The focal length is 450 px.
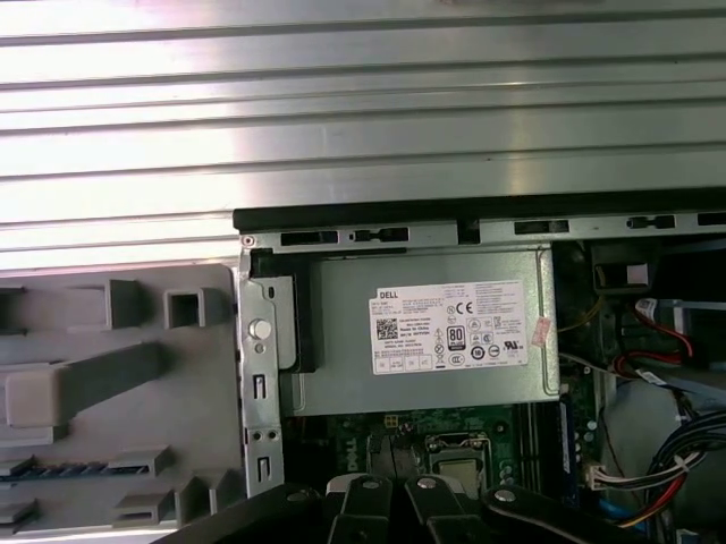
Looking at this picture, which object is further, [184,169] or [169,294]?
[184,169]

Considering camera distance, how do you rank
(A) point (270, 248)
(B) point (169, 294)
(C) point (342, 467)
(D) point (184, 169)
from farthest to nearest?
(D) point (184, 169) → (C) point (342, 467) → (B) point (169, 294) → (A) point (270, 248)

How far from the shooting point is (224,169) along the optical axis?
38.0 cm

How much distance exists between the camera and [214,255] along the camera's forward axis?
37.8cm

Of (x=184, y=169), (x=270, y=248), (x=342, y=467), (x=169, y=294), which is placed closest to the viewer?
(x=270, y=248)

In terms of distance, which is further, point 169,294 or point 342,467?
point 342,467

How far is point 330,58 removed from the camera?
0.384 m

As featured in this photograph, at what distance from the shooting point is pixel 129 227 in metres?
0.377

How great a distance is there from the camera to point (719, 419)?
0.999 feet

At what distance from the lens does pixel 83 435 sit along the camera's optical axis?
364 millimetres

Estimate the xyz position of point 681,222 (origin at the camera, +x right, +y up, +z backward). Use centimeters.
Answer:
(15.6, 2.7, -21.7)

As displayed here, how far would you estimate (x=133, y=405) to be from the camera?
36.7cm

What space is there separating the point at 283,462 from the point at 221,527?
0.126 m

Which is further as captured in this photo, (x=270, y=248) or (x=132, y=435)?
(x=132, y=435)

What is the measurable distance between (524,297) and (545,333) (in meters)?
0.021

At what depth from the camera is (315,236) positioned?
0.214 m

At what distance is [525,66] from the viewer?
1.272 ft

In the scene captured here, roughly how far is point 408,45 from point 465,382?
30.1 centimetres

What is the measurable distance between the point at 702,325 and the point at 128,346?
1.339 feet

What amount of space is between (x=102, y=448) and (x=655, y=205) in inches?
16.61

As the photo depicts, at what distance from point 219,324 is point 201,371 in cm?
4.1

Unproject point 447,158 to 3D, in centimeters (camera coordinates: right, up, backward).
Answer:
(7.4, 10.3, -38.4)

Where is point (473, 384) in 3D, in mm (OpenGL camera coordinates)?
(56, -53, -222)
